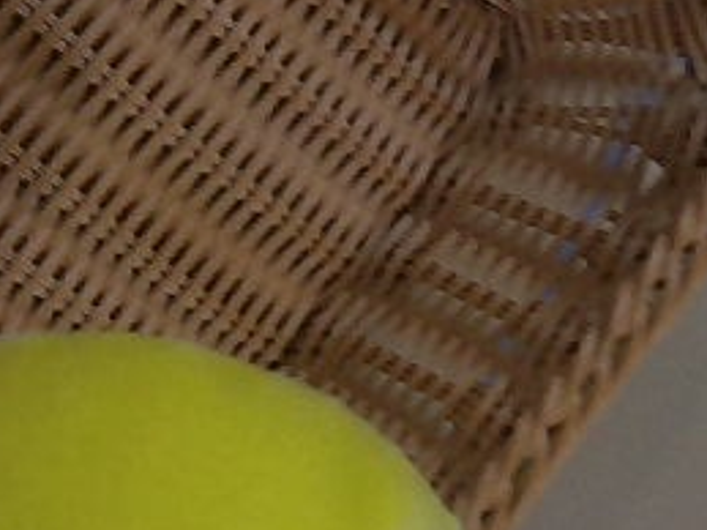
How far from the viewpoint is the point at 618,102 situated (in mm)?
293

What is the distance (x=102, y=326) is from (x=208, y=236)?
31mm

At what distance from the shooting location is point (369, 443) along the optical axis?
0.165 meters

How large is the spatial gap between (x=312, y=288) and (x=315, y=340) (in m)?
0.012

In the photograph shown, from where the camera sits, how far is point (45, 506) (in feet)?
0.402

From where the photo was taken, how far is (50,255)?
0.930ft

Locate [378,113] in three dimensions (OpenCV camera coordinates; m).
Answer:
(0.006, -0.036, 0.302)

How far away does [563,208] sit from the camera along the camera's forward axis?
0.292 metres

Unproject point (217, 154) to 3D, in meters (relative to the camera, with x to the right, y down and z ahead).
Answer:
(-0.031, -0.026, 0.291)

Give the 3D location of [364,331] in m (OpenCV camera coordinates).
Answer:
(0.003, 0.016, 0.302)

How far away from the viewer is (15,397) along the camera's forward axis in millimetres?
143

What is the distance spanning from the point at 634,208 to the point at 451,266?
0.147ft

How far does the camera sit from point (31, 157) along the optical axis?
27.8cm

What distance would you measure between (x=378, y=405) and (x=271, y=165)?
61mm

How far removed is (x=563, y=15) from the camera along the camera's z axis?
0.300 m

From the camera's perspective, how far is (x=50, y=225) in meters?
0.282

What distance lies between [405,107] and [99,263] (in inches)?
3.18

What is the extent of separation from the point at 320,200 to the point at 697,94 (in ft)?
0.297
